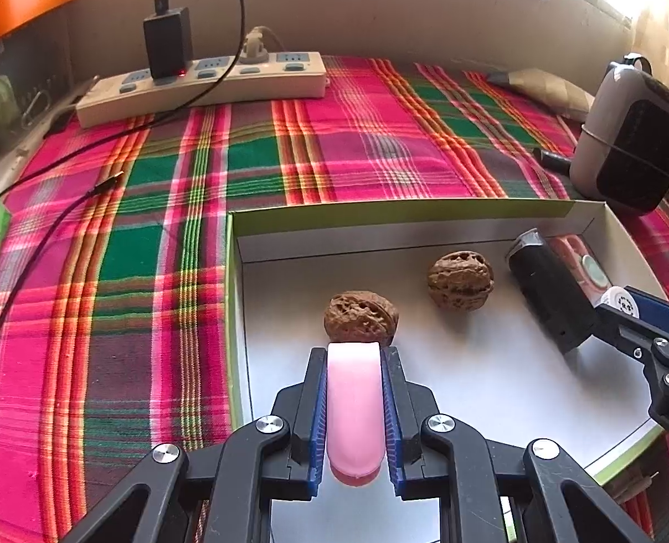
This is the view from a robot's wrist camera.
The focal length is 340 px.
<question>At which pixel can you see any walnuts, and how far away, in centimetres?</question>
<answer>(x=361, y=319), 12.9 cm</answer>
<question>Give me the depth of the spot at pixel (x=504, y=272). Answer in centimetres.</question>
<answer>About 17.8 cm.</answer>
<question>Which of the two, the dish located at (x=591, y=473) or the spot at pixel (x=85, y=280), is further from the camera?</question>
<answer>Dish not visible.</answer>
